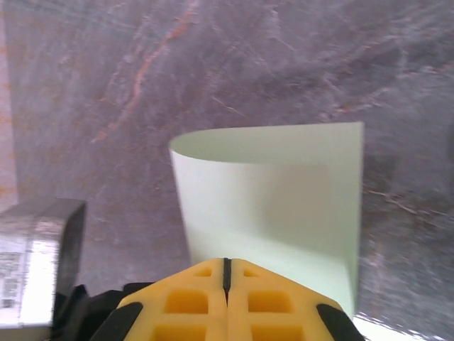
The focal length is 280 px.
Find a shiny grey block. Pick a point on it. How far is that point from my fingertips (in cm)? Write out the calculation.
Where the fingertips would meet: pixel (230, 272), depth ≈ 9.3 cm
Shiny grey block: pixel (39, 263), depth ≈ 10.4 cm
Forward = object depth − fingertip depth = 10.4 − 9.3 = 1.1 cm
Right of the fingertips ≈ -7.2 cm
Down from the fingertips ≈ 0.1 cm
Straight-line distance = √(forward² + right² + down²) = √(1.1² + (-7.2)² + 0.1²) = 7.3 cm
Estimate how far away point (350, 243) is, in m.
0.115
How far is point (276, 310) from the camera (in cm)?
7.3
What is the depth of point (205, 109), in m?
0.168
